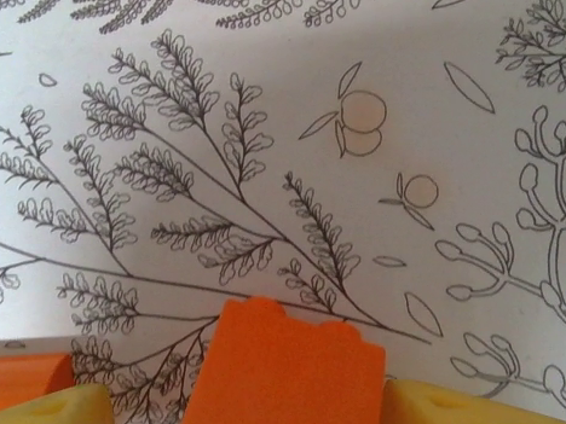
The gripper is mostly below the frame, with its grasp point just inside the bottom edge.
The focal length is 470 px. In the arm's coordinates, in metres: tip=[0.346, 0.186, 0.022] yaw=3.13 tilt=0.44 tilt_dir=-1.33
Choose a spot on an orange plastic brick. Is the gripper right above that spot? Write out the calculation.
Orange plastic brick: at (281, 400)
Spot straight below the gripper: (247, 404)
Error right in the picture ≈ 0.007 m
Error up in the picture ≈ 0.005 m
Picture right, in the arm's axes = (cos(yaw), sin(yaw)) = (cos(3.13), sin(3.13)) = (-1.000, 0.012)
Picture up, in the arm's axes = (-sin(yaw), cos(yaw)) = (-0.012, -1.000)
Move = error right × picture right + error up × picture up = 0.007 × (-1.000, 0.012) + 0.005 × (-0.012, -1.000) = (-0.007, -0.005) m
Goal = tip + move = (0.346, 0.186) + (-0.007, -0.005) = (0.339, 0.181) m
Distance to move = √((-0.007)² + (-0.005)²) = 0.009 m
Lined up (within 0.02 m)? 0.009 < 0.02, so yes
